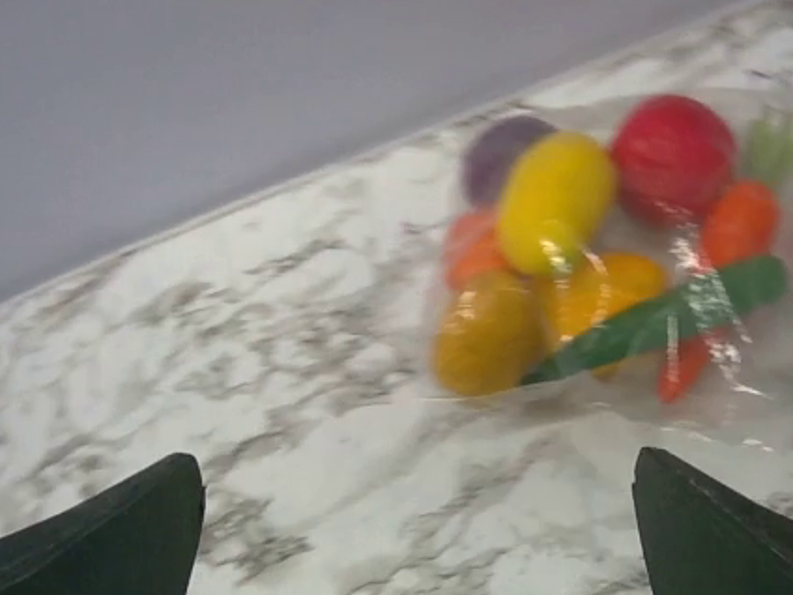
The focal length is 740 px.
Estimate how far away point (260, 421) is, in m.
0.598
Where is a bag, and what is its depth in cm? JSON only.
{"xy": [651, 270], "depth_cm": 40.9}
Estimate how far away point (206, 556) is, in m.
0.578
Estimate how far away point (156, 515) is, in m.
0.123
